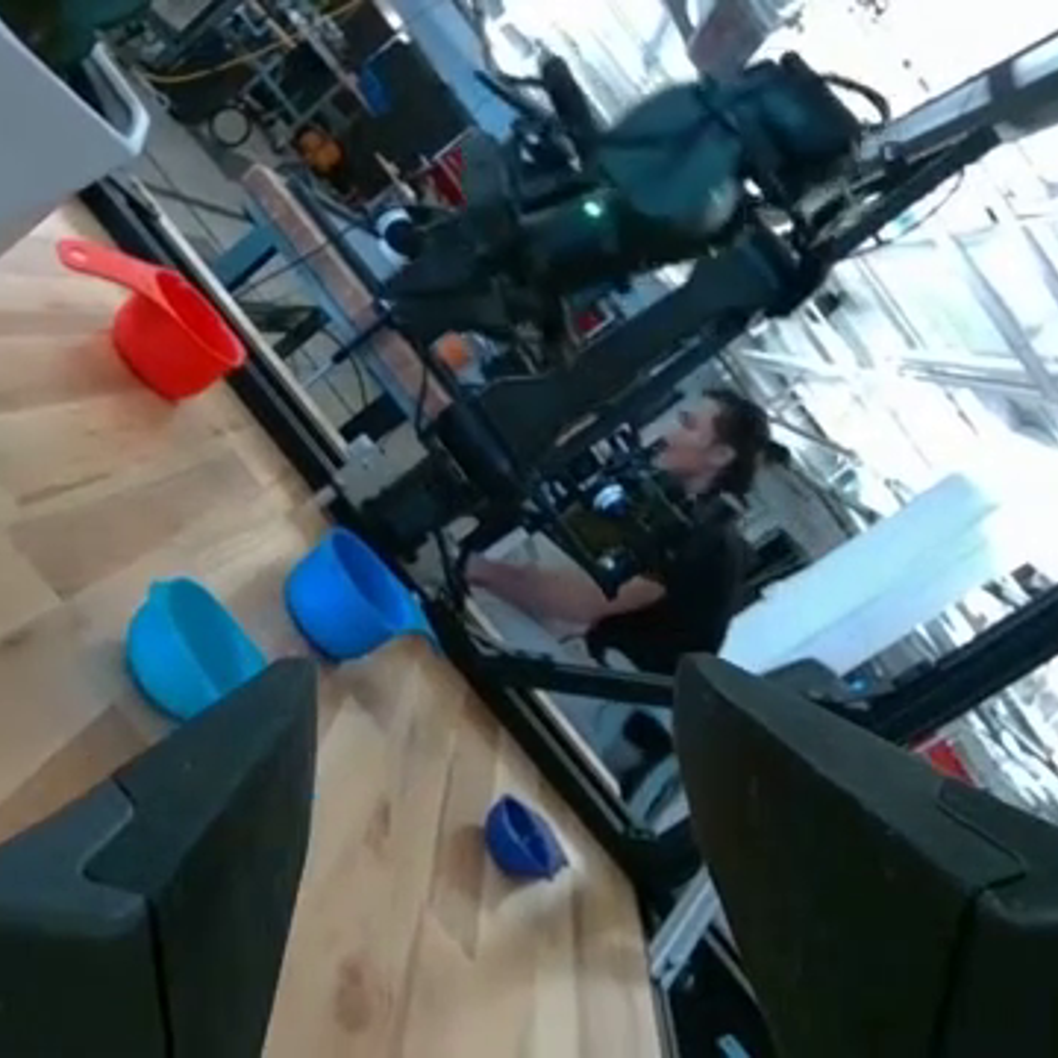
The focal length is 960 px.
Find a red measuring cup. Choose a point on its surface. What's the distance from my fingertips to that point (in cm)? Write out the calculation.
Where the fingertips would meet: pixel (508, 704), depth ≈ 11.0 cm
Red measuring cup: pixel (174, 342), depth ≈ 60.0 cm
Ahead = object depth - fingertip depth = 60.0 - 11.0 = 49.0 cm
Right of the fingertips ≈ -16.5 cm
Down from the fingertips ≈ -14.2 cm
Straight-line distance = √(ahead² + right² + down²) = √(49.0² + (-16.5)² + (-14.2)²) = 53.6 cm
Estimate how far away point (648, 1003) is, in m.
0.645
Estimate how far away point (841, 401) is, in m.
4.579
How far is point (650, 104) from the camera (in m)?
0.474
